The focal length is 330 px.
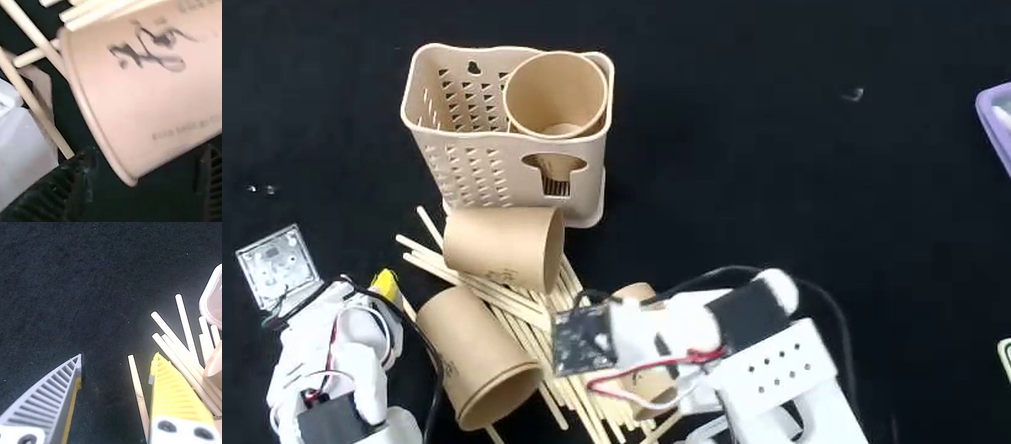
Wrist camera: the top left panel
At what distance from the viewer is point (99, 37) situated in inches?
4.84

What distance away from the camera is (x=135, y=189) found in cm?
21.4

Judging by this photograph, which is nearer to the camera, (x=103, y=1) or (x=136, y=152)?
(x=136, y=152)

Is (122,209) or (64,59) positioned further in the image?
(122,209)

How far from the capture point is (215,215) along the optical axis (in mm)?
94

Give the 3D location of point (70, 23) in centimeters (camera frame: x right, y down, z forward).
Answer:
(-1.9, -4.2, 16.1)

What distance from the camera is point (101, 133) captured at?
12.0 cm

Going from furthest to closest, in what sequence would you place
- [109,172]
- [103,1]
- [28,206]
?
1. [109,172]
2. [103,1]
3. [28,206]

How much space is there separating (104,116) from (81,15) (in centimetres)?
6.4

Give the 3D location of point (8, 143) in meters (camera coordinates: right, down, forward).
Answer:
(-0.049, 0.015, 0.160)

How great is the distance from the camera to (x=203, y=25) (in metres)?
0.12

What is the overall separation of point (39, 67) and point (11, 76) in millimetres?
16

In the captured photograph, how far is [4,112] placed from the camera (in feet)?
0.56

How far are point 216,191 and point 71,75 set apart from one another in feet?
0.20

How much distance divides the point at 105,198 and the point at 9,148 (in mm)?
83

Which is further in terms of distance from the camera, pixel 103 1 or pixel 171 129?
pixel 103 1

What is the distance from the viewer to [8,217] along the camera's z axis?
9.6cm

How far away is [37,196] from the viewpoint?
105 mm

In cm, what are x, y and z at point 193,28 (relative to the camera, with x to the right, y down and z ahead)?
(2.9, -2.9, 11.7)

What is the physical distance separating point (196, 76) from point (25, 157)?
0.10m

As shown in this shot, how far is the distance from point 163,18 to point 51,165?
0.349 ft

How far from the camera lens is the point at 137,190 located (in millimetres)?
215

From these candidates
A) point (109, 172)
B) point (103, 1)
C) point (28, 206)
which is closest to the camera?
point (28, 206)
